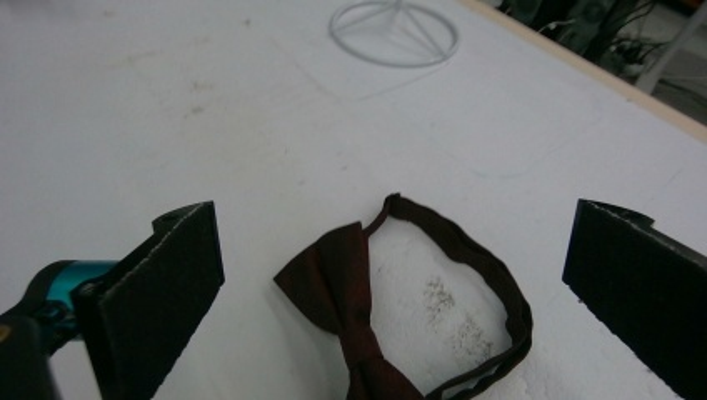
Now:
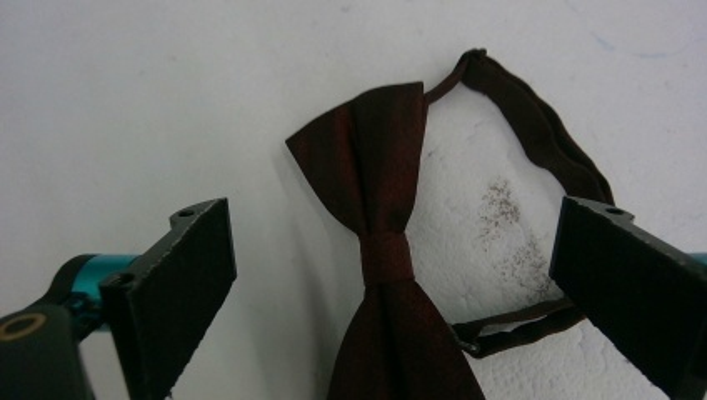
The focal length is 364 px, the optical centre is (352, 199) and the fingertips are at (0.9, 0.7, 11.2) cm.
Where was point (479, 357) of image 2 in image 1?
out of view
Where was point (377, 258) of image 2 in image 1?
[353, 344]
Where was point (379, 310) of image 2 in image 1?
[362, 383]
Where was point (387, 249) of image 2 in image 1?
[359, 337]
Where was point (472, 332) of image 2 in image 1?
[441, 398]
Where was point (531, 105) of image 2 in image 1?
[440, 223]
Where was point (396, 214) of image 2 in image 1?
[360, 310]
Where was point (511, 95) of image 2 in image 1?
[425, 219]
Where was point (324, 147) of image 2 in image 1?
[301, 277]
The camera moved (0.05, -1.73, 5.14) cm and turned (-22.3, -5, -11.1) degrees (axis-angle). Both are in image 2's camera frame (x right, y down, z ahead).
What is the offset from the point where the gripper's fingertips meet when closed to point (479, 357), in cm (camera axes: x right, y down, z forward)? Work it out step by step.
Same point in image 1: out of view, so can't triangulate
Depth ~ 13.2 cm
Right of the camera = (x - centre x) * depth / focal length = (479 - 352) * 13.2 / 364 = 4.6 cm
Down from the camera = (y - centre y) * depth / focal length = (357 - 199) * 13.2 / 364 = 5.7 cm
From the fingertips = (right, down, depth) - fingertips = (4.6, 5.7, 13.2) - (0.9, 0.7, 11.2) = (3.7, 5.0, 2.0) cm
Between the fingers? no
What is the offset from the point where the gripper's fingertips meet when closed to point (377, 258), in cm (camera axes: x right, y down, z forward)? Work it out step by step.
Same point in image 1: (353, 344)
Lens distortion: small
Corrected for the turn = (353, 344) rotated by (22.3, 5, 11.1) degrees = (371, 197)
Shift in y = 197 - 258 = -61 px
Pixels from centre = 197 - 199 = -2 px
Depth = (focal length * move down - pixels from centre * move ahead) / shift = (364 * (-1.73) - (-2) * 5.14) / (-61) = (-629.72 - (-10.28)) / (-61) = -619.44 / (-61) = 10.2 cm
Right of the camera = (x - centre x) * depth / focal length = (377 - 352) * 10.2 / 364 = 0.7 cm
Down from the camera = (y - centre y) * depth / focal length = (258 - 199) * 10.2 / 364 = 1.7 cm
From the fingertips = (right, down, depth) - fingertips = (0.7, 1.7, 10.2) - (0.9, 0.7, 11.2) = (-0.2, 1.0, -1.0) cm
Between the fingers? yes
